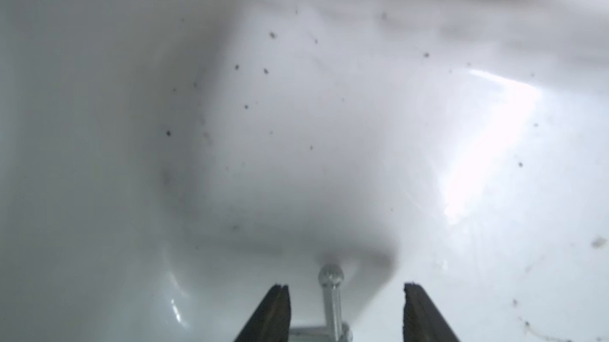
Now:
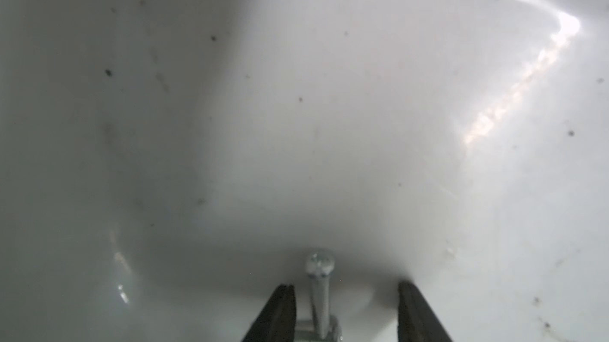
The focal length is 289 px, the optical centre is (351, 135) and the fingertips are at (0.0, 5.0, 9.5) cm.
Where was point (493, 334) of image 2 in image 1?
[488, 333]
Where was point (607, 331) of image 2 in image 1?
[578, 326]
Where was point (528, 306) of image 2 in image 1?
[508, 307]
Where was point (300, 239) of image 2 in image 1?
[317, 254]
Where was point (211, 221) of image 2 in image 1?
[242, 242]
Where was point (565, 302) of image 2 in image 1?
[539, 302]
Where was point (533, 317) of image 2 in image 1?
[514, 317]
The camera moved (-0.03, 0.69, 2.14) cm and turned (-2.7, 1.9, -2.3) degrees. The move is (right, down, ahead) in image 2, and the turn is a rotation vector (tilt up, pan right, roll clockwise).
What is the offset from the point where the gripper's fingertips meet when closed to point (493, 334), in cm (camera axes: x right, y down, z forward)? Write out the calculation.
Match in image 1: (488, 333)
Lens distortion: small
Corrected for the turn = (488, 333) rotated by (2.7, -1.9, 2.3) degrees = (465, 316)
Shift in x = 465 - 493 = -28 px
Pixels from centre = 465 - 351 = 114 px
Depth = (focal length × move right - pixels from centre × move ahead) / shift = (289 × (-0.03) - 114 × 2.14) / (-28) = (-8.67 - 243.96) / (-28) = -252.63 / (-28) = 9.0 cm
Right of the camera ≈ 4.4 cm
Down from the camera ≈ 5.9 cm
From the fingertips = (right, down, depth) - fingertips = (4.4, 5.9, 9.0) - (0.0, 5.0, 9.5) = (4.4, 0.9, -0.5) cm
If I closed now, would that point be between the fingertips? maybe
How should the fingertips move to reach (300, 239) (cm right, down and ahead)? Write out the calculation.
Match in image 1: (317, 254)
Lens distortion: small
Corrected for the turn = (317, 254) rotated by (2.7, -1.9, 2.3) degrees = (304, 237)
Shift in x = 304 - 300 = 4 px, too small to triangulate
Estimated depth ≈ 8.7 cm
Right of the camera ≈ -1.6 cm
Down from the camera ≈ 3.0 cm
From the fingertips = (right, down, depth) - fingertips = (-1.6, 3.0, 8.7) - (0.0, 5.0, 9.5) = (-1.6, -2.0, -0.8) cm
If I closed now, would that point be between the fingertips? no
